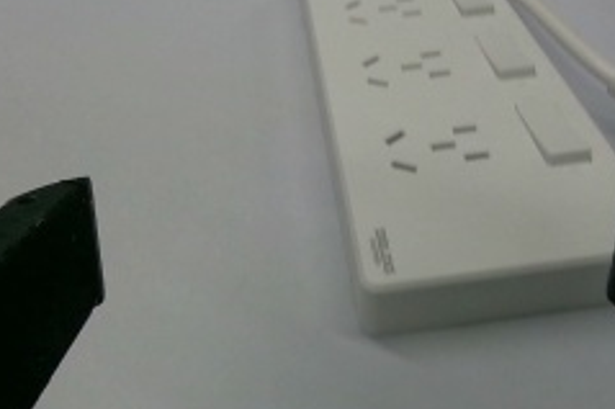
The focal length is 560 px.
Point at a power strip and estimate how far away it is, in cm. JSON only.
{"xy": [482, 176], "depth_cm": 17.0}
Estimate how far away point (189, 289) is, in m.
0.179
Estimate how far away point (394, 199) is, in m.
0.167
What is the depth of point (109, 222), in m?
0.202
